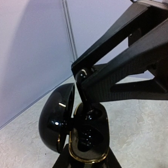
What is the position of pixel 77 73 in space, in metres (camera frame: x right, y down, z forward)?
(-0.004, -0.007, 0.087)

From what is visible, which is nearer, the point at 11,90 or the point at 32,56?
the point at 11,90

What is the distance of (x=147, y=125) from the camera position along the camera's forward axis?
38.3cm

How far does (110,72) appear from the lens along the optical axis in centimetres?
6.7

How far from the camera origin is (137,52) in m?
0.063

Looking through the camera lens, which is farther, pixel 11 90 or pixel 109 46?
pixel 11 90

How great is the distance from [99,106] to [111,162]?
40mm

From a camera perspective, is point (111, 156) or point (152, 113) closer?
point (111, 156)

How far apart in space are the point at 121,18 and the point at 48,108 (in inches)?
3.25

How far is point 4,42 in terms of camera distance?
501mm

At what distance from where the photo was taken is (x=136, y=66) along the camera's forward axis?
65 millimetres

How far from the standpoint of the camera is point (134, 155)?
0.984ft

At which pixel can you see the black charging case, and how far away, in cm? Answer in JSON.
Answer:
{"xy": [88, 143], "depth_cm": 6.6}

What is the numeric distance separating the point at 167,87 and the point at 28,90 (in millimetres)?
675

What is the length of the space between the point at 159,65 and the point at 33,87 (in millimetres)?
683

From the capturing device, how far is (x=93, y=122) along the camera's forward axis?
0.078 meters

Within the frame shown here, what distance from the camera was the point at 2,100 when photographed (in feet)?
1.725

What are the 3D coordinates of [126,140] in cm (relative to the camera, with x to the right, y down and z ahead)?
(12.7, 17.3, 35.1)
